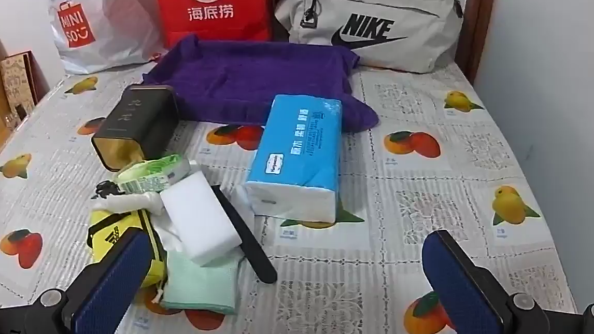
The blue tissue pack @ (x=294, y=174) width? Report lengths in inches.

3.4 inches

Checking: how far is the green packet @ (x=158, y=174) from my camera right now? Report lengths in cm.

31.0 centimetres

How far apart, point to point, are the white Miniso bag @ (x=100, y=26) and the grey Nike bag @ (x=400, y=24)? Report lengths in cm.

57.7 centimetres

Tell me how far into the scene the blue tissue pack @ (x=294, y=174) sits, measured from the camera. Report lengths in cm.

31.2 centimetres

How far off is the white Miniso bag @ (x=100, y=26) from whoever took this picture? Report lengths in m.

0.522 metres

